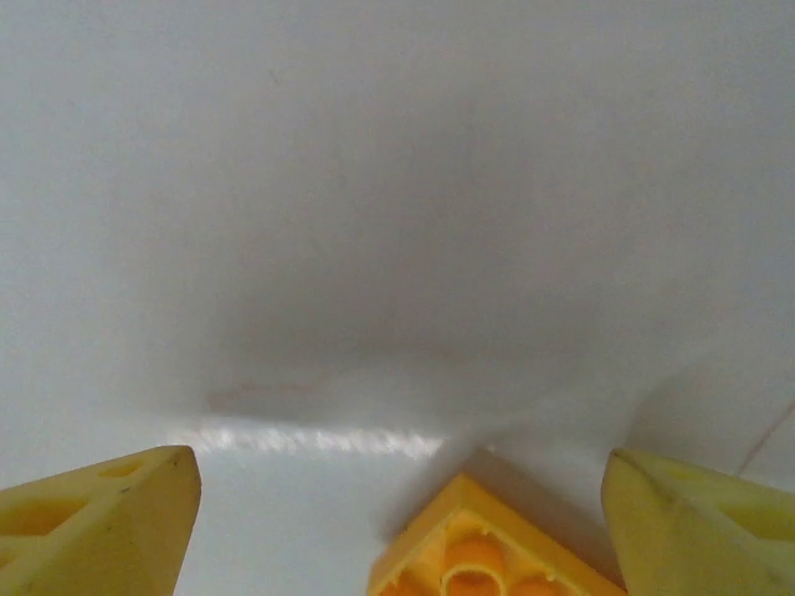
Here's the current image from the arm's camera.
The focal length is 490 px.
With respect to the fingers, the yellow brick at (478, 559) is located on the right.
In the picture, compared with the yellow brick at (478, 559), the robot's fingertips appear higher.
